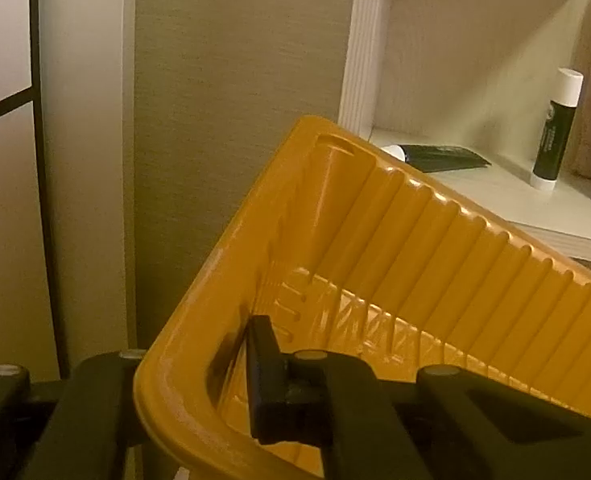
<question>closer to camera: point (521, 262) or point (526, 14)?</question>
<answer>Point (521, 262).</answer>
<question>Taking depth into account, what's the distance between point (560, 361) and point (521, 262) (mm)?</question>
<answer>Approximately 57 mm.</answer>
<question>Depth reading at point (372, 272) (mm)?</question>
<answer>Approximately 258 mm.</answer>
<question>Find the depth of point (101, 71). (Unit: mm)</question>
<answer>Approximately 335 mm.</answer>
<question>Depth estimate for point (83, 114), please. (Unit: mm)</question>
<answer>Approximately 354 mm.</answer>
